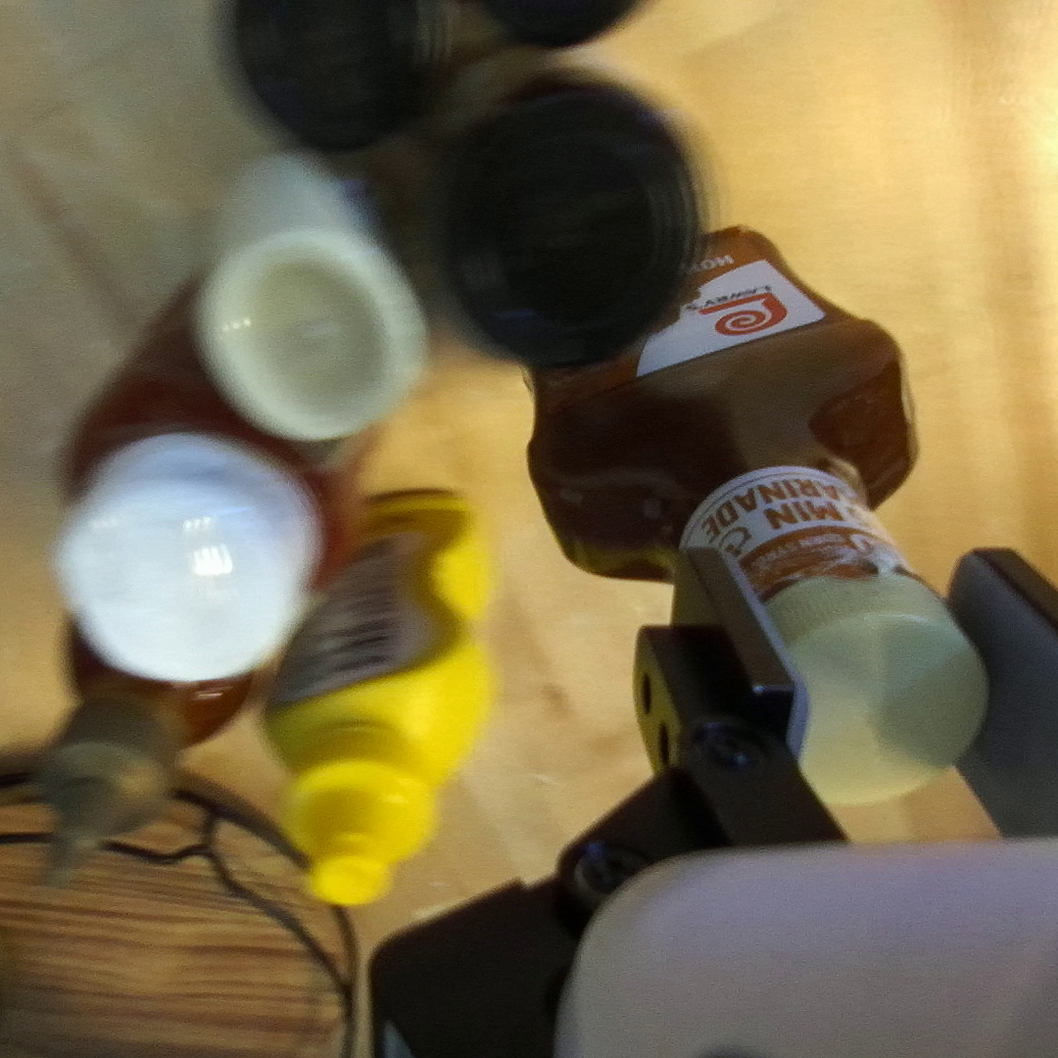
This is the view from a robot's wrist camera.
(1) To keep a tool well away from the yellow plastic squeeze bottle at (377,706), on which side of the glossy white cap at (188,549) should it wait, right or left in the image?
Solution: left
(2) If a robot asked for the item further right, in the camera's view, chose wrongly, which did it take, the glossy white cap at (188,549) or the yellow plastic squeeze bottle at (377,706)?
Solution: the glossy white cap
